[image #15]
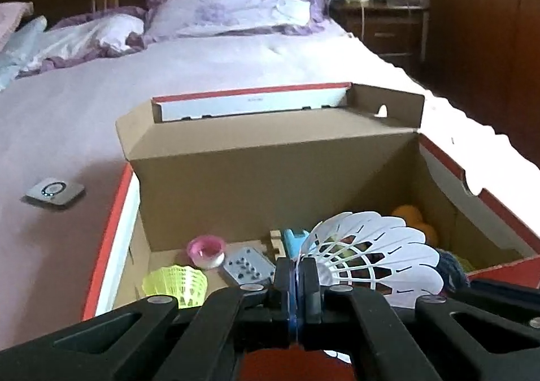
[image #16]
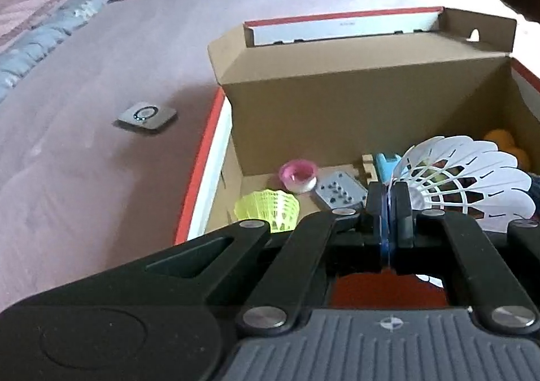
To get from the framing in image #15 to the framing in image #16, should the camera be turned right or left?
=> Left
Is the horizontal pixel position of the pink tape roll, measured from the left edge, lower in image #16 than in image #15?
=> No
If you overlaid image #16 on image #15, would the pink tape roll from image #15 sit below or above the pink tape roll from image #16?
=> Below
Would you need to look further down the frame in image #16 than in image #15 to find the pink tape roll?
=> No
